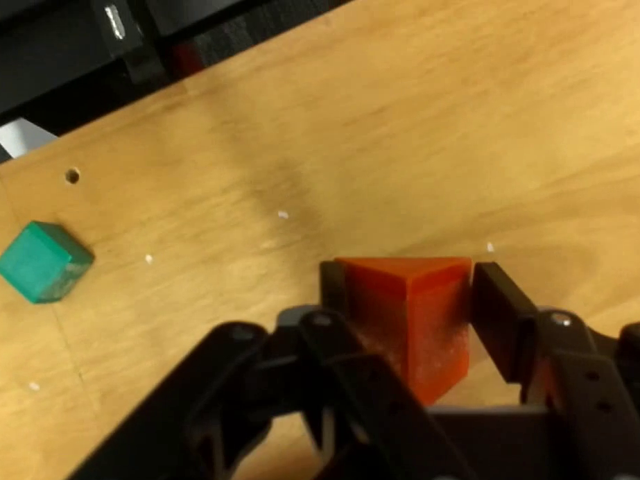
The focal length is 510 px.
Should I tell a person facing the camera to turn to their left from the green block at (44, 262) to find the red block at (408, 292)?
Answer:
yes
Compared with the left side of the image, does the right side show less or more of the green block at (44, 262)?
Answer:
less
